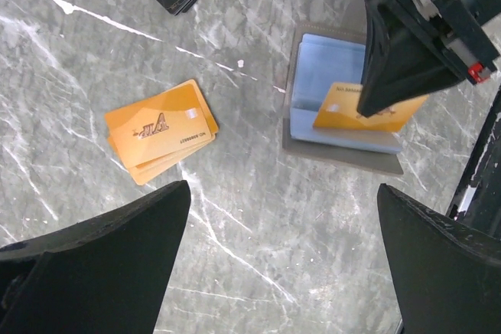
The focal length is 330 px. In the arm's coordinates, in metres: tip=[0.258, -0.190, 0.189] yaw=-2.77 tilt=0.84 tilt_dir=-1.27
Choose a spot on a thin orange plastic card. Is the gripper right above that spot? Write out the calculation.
Thin orange plastic card: at (340, 111)
Where the gripper would land: (276, 160)
Gap right in the image: about 0.051 m
Gap up in the image: about 0.043 m
Image right, in the arm's axes = (cos(yaw), sin(yaw)) = (cos(-2.77), sin(-2.77)) = (-0.932, -0.363)
Image up, in the arm's axes = (-sin(yaw), cos(yaw)) = (0.363, -0.932)
Move = gap right * image right + gap up * image up = 0.051 * (-0.932, -0.363) + 0.043 * (0.363, -0.932) = (-0.032, -0.059) m
New position = tip + move = (0.258, -0.190) + (-0.032, -0.059) = (0.226, -0.249) m
Length of the move = sqrt((-0.032)^2 + (-0.059)^2) = 0.067 m
Lined up (within 0.02 m)? 0.067 >= 0.02, so no
